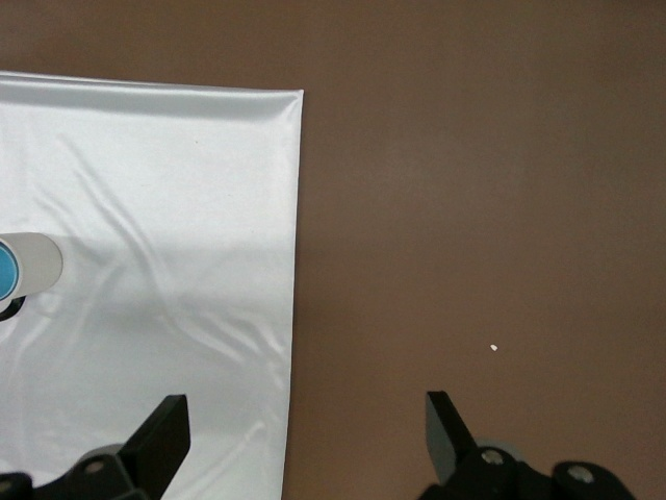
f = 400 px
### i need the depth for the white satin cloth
About 58 cm from the camera.

